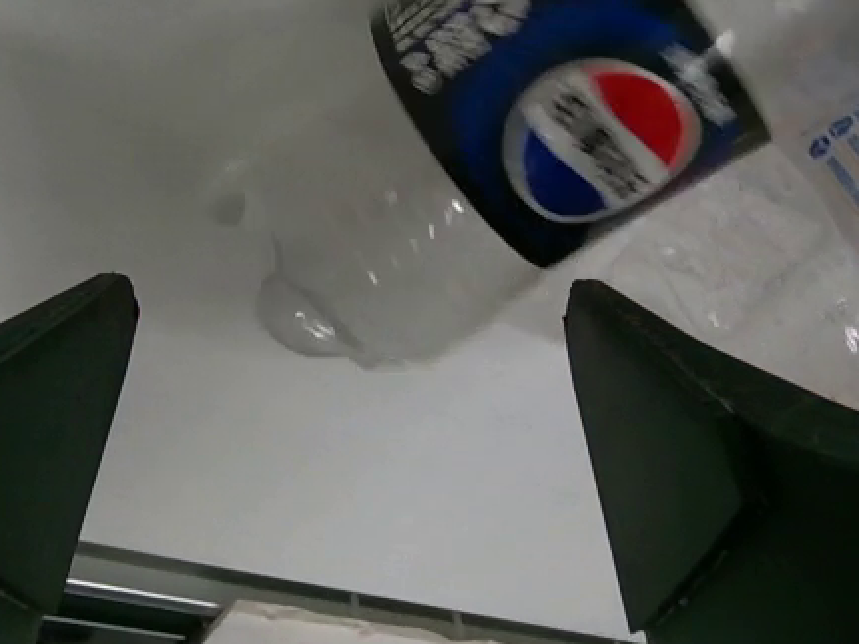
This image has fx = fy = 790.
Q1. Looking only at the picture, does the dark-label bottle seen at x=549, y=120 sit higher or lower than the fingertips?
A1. higher

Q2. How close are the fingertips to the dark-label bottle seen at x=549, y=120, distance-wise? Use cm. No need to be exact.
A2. 5 cm

